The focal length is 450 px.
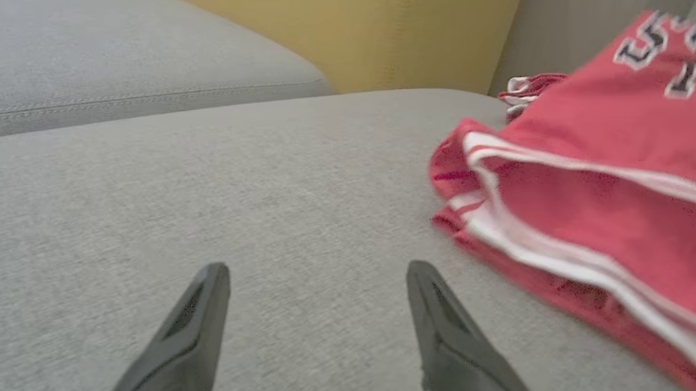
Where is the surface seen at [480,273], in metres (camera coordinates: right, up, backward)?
(0.061, -0.037, -0.211)

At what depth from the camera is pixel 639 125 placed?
0.820 ft

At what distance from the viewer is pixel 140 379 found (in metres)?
0.067

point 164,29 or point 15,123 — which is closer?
point 15,123

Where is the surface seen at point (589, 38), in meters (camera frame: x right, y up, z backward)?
(0.392, 0.255, -0.781)

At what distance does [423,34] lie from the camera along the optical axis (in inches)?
27.25

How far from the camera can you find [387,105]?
0.443m

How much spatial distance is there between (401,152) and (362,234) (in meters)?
0.118

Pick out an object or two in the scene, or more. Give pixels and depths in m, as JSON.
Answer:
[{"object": "garment", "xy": [645, 230], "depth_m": 0.215}]

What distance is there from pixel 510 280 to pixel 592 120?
4.16 inches

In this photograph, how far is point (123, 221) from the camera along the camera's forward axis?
194mm

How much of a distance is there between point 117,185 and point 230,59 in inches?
16.47

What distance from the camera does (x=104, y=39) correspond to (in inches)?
21.28

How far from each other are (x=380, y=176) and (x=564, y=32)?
67.9 cm

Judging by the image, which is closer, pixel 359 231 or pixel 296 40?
pixel 359 231

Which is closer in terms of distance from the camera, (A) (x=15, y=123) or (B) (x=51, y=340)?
(B) (x=51, y=340)

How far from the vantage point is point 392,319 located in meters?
0.171

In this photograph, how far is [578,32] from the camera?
792mm
